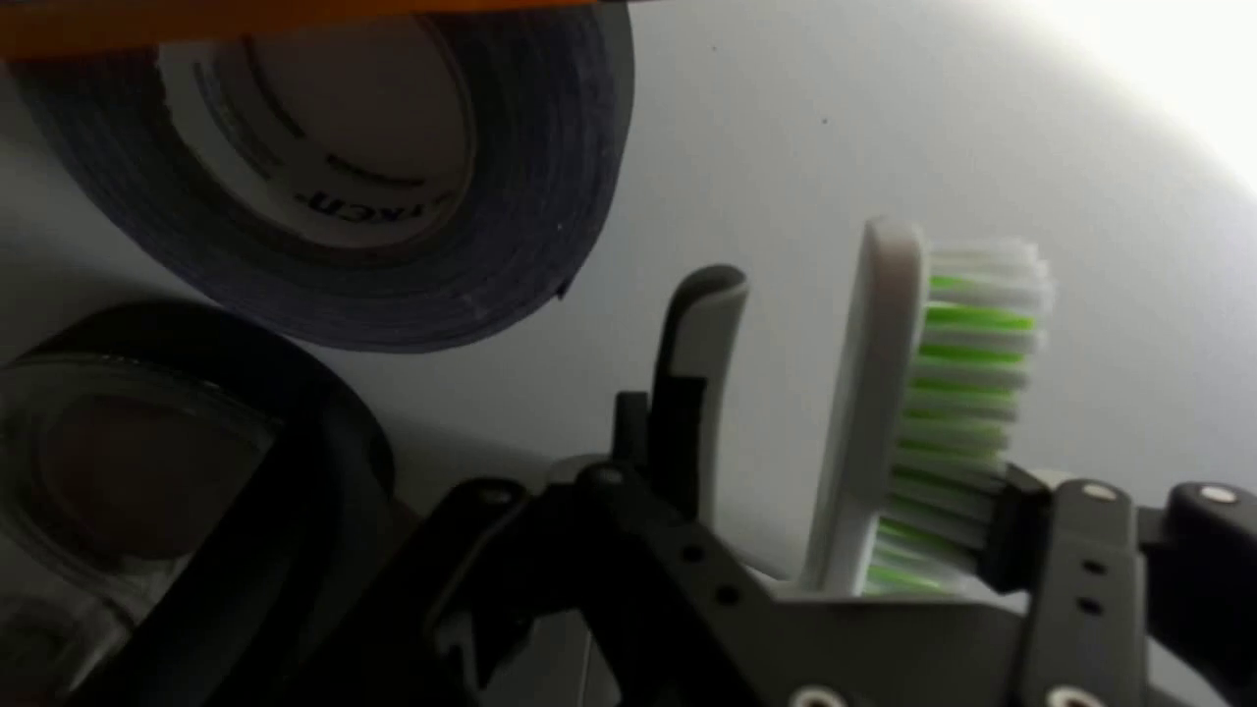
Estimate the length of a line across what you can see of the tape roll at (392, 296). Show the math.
True size ≈ 14.3 cm
Opposite edges: (108, 219), (621, 161)
Size in pixels = √((621 − 108)² + (219 − 161)²) = 516 px
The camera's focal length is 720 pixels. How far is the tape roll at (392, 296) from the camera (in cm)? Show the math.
Distance = focal length × true size / size in pixels = 720 × 14.3 / 516 = 20.0 cm
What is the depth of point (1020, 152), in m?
0.21
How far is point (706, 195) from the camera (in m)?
0.23
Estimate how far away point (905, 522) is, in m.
0.14
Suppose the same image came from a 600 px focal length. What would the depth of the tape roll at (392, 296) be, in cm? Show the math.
Distance = focal length × true size / size in pixels = 600 × 14.3 / 516 = 16.6 cm
